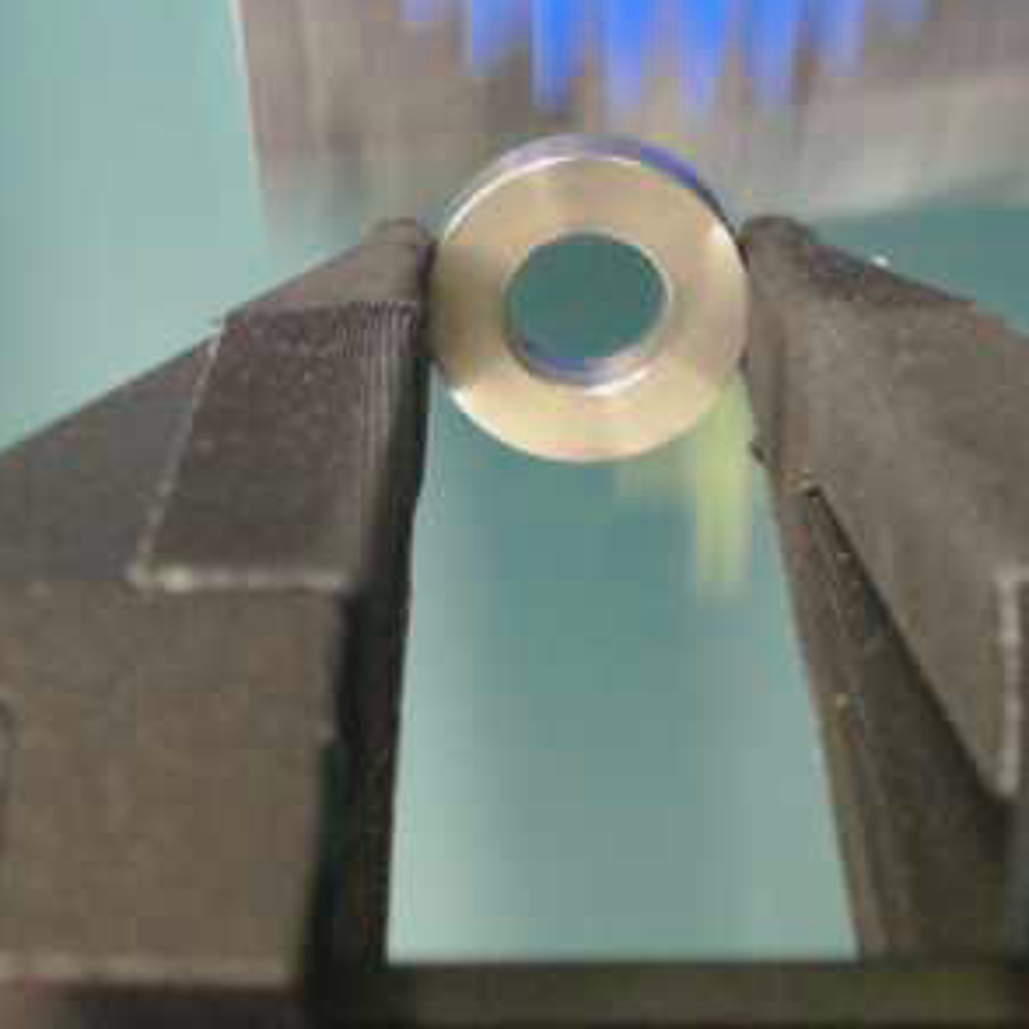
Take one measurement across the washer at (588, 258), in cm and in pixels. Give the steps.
Real size ≈ 2.3 cm
Opposite edges: (588, 138), (588, 460)
Size in pixels = 460 − 138 = 322 px
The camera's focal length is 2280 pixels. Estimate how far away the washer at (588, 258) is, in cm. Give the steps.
Depth = focal length × real size ÷ size in pixels = 2280 × 2.3 ÷ 322 = 16.3 cm
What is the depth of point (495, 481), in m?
0.27
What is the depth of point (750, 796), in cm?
27.8
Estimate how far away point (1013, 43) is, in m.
0.23
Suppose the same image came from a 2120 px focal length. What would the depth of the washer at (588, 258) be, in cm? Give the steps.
Depth = focal length × real size ÷ size in pixels = 2120 × 2.3 ÷ 322 = 15.1 cm
